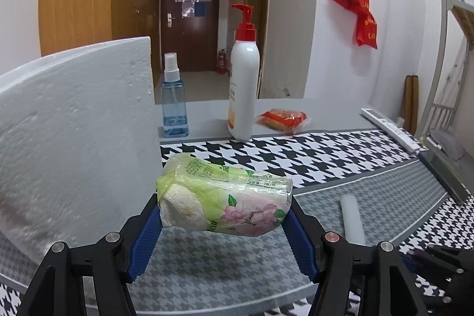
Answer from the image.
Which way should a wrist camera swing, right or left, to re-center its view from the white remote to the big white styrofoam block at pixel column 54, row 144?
left
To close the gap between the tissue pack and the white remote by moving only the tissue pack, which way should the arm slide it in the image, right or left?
right
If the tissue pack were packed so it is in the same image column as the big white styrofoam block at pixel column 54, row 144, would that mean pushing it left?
yes
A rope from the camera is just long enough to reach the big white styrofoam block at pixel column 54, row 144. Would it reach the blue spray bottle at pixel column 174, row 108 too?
no
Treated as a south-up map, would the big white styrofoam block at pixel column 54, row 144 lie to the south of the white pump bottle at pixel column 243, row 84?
no
